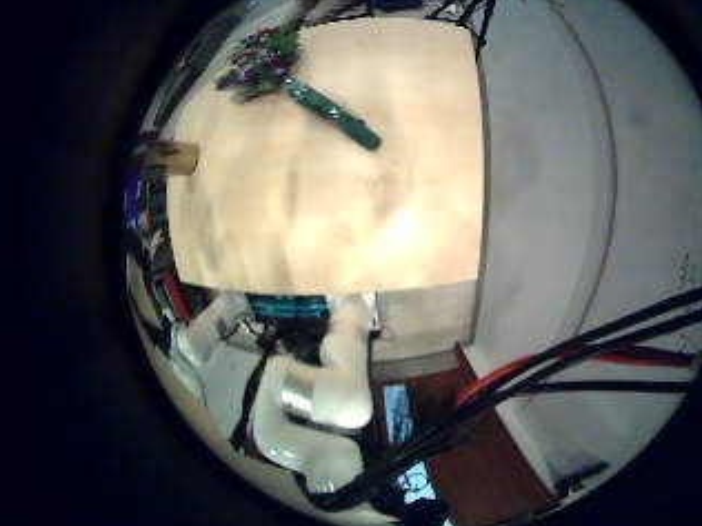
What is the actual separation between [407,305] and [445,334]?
51.7cm

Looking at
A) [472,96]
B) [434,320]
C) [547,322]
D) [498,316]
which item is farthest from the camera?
[434,320]

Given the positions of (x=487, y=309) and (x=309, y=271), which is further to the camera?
(x=487, y=309)

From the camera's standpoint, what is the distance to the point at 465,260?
1.173ft

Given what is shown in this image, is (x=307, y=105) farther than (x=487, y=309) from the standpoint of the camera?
No

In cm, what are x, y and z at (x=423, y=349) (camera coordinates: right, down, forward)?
(61.0, 85.8, 143.3)

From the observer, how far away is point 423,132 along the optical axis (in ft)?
0.88

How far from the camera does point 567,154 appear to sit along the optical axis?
0.15m

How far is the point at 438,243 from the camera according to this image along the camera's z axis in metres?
0.35

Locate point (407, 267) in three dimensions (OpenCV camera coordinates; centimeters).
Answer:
(13.4, 1.3, 39.2)

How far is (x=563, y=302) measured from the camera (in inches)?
11.96

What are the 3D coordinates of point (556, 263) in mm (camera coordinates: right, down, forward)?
(801, 51, 330)

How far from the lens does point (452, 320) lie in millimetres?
1256

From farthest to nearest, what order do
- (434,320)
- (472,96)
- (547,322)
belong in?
(434,320), (547,322), (472,96)

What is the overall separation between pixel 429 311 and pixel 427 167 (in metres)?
1.23

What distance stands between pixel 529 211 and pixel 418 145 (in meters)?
0.68

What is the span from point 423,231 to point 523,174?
0.70 meters

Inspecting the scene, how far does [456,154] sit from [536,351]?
3.325 feet

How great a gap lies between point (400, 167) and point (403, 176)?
2.0 cm

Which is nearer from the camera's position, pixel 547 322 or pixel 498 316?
pixel 547 322

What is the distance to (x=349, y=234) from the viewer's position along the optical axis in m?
0.39

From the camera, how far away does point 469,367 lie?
1.09 m

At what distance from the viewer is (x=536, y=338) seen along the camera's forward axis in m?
0.46
